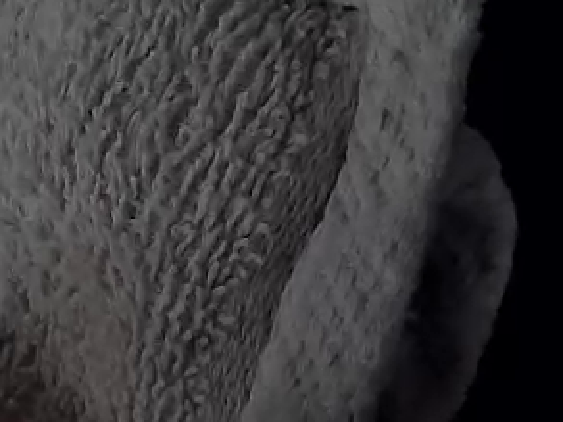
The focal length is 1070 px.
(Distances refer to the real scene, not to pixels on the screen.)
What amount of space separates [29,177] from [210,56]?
2.9cm

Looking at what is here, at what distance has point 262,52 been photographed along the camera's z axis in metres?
0.117

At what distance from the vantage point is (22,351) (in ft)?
0.418

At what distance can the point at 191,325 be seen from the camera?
11.8 centimetres

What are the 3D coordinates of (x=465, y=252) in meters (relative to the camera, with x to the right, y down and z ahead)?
(0.021, 0.005, 0.120)

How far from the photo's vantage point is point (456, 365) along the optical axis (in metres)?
0.121

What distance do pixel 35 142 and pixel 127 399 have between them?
0.034m

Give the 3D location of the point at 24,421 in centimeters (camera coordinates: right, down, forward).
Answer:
(-3.2, 2.6, 12.6)

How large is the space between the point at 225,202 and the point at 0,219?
1.29 inches

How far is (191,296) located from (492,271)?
0.035m

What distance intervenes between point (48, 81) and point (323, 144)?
38mm

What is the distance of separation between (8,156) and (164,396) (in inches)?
1.50

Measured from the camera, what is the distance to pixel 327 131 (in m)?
0.114

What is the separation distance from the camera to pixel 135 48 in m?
0.124

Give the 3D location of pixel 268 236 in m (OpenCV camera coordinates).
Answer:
(-0.001, 0.003, 0.116)

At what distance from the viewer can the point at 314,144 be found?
11.4 centimetres

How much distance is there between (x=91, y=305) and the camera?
12.4 cm

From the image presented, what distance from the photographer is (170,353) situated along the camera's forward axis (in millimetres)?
119
